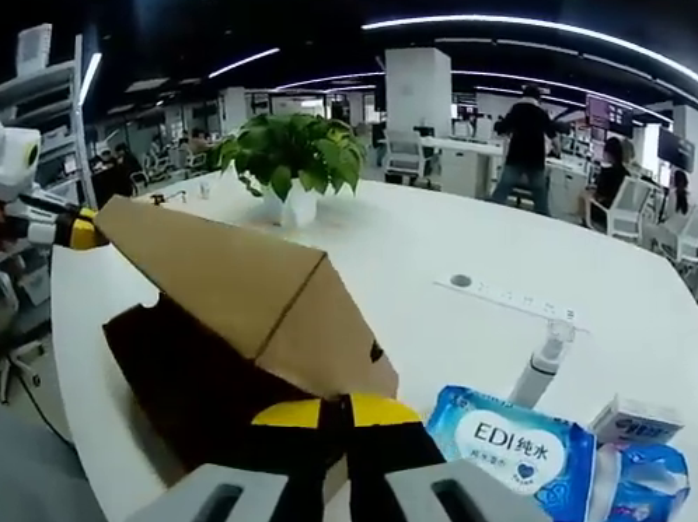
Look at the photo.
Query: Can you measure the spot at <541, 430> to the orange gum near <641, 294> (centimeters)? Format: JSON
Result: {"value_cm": null}
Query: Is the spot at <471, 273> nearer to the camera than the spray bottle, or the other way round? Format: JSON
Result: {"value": "spray bottle"}
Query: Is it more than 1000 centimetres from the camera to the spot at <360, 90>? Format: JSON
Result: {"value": false}
